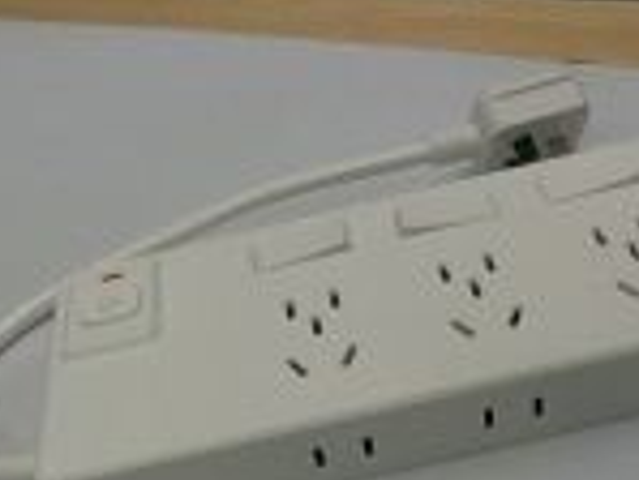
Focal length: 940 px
Of the power strip at (448, 319) and the spot at (100, 109), nearest the camera position is the power strip at (448, 319).
From where the picture was taken, the spot at (238, 362) is about 246mm away.
The spot at (6, 439) sits 276mm from the camera.
The spot at (250, 477) lies at roughly 233mm from the camera.
The distance from the camera to the spot at (96, 92) comes out to 448mm.
Measured from the camera, the closer of the spot at (100, 353) and the spot at (45, 285) is the spot at (100, 353).
